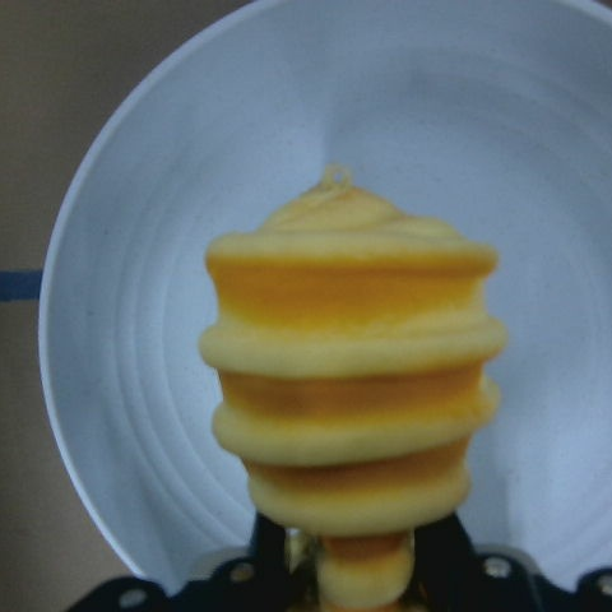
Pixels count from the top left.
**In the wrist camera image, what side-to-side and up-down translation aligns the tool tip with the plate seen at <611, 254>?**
Right: 7.5 centimetres / up: 7.1 centimetres

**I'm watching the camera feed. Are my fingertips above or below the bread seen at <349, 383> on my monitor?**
Below

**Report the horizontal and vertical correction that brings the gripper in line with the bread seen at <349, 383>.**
Left: 0.4 centimetres / up: 4.9 centimetres

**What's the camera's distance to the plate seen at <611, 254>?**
16.9 centimetres

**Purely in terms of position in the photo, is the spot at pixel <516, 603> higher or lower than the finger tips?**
Lower

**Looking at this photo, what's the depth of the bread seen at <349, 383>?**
10.9 centimetres

